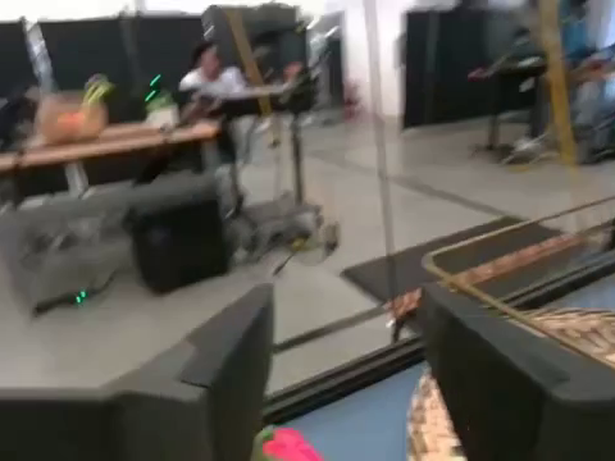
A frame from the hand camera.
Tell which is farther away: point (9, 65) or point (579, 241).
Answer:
Point (9, 65)
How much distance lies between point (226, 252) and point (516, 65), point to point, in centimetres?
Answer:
316 centimetres
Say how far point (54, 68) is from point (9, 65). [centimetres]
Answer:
33 centimetres
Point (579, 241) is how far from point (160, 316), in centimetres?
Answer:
188 centimetres
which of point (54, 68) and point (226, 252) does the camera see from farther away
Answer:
Point (54, 68)
